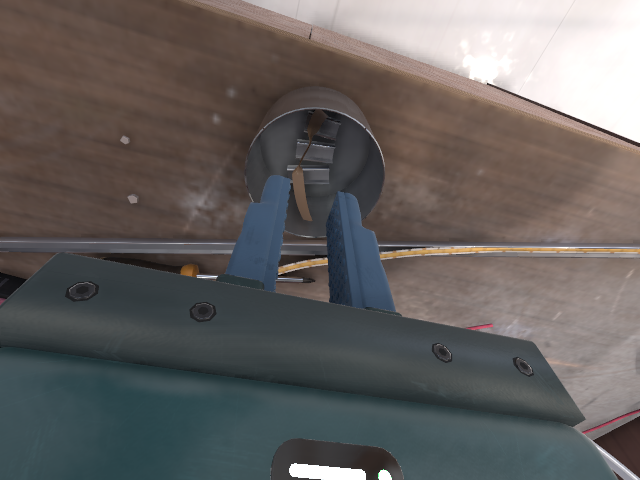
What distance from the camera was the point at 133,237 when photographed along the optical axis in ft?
0.868

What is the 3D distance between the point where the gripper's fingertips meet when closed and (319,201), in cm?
8.5

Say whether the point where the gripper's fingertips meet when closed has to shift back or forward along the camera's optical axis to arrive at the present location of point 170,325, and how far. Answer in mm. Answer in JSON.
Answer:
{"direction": "back", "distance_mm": 98}

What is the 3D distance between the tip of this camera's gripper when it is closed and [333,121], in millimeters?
76

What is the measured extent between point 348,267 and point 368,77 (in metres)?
0.146

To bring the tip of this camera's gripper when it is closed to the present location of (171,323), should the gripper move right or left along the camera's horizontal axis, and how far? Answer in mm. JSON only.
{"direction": "left", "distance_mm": 21}

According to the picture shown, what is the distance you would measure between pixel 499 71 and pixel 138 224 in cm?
122.3

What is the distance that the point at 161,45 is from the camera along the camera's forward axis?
182 mm

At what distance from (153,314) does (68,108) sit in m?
0.225

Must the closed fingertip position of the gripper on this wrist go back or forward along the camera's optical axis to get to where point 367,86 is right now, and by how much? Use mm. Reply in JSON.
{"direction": "forward", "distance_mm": 45}

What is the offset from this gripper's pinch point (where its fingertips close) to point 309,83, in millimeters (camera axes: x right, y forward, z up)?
(-1, 44, 81)

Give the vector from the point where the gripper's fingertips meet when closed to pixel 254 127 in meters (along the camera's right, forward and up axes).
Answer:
(-0.040, 0.060, 0.059)

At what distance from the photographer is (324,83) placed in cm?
19.5

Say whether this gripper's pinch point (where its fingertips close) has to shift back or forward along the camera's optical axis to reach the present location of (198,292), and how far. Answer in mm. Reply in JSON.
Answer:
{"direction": "back", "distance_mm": 90}

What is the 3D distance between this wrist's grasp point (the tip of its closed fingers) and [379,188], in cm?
5.3

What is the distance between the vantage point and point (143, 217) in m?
0.253

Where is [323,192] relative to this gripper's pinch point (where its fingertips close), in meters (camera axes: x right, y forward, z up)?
(0.008, 0.089, 0.018)

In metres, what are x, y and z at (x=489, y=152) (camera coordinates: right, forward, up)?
(0.124, 0.224, 0.064)

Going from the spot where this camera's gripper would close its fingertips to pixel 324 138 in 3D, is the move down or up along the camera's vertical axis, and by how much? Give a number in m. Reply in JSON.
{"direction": "up", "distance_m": 0.052}

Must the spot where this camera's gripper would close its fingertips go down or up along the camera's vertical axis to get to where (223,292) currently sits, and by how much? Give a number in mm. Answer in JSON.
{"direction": "down", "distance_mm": 30}
